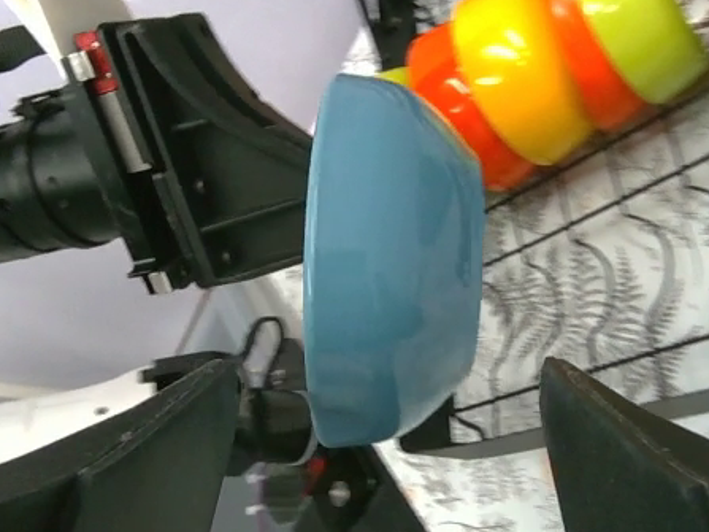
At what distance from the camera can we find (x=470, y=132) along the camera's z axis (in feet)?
1.134

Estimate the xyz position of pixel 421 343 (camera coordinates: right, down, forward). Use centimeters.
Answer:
(1.7, 2.0, 15.6)

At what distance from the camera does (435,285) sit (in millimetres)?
156

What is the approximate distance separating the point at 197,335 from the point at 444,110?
0.548 meters

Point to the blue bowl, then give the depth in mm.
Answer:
(394, 272), 148 mm

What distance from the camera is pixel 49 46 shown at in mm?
217

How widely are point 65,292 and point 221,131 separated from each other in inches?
22.58

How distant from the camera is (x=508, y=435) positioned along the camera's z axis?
1.227 ft

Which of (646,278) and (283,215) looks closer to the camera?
(283,215)

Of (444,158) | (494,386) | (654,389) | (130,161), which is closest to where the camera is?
(444,158)

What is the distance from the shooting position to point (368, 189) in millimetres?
151

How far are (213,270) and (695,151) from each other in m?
0.270

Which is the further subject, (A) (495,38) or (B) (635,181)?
(B) (635,181)

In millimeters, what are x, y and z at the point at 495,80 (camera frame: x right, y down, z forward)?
(74, -97, 325)

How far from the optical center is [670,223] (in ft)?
1.113

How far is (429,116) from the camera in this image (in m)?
0.175

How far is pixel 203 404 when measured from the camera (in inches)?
4.94

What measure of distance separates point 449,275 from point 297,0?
57.7 centimetres
